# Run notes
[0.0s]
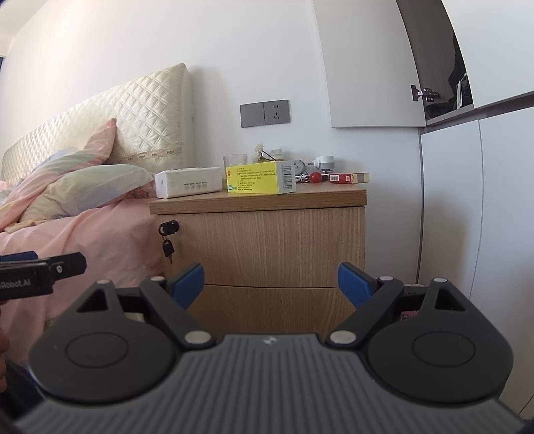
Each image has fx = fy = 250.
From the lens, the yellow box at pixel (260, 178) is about 412 mm away.
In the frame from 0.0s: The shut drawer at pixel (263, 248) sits 423 mm from the camera.
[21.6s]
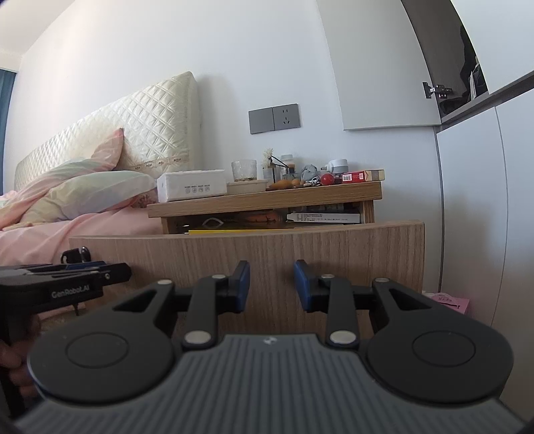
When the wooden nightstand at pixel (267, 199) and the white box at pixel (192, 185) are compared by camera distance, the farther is the white box.
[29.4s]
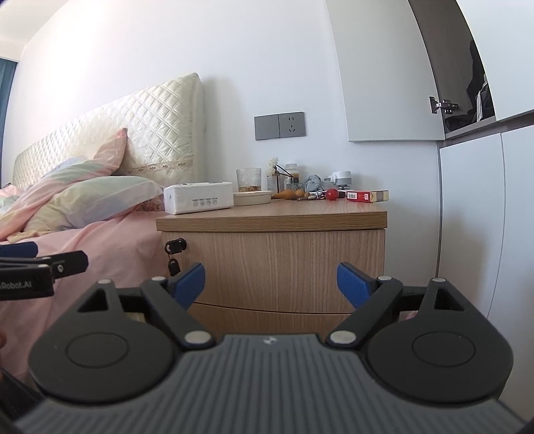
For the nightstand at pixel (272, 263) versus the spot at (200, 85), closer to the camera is the nightstand at pixel (272, 263).
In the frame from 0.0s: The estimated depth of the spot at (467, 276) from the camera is 477 mm.
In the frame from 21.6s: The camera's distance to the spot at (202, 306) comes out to 73 mm.
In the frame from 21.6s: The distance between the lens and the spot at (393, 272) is 135 mm.
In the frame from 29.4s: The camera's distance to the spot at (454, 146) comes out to 578 mm.
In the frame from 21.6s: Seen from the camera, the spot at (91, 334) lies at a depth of 47 mm.
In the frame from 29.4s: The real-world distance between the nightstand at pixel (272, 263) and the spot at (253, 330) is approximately 142 mm.
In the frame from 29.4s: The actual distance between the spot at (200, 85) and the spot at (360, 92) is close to 567 mm.
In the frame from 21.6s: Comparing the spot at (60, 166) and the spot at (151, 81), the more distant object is the spot at (151, 81).
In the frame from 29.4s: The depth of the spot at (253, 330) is 413 mm.
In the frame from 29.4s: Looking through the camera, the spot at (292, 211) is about 399 mm away.
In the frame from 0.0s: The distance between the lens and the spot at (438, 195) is 657 mm.
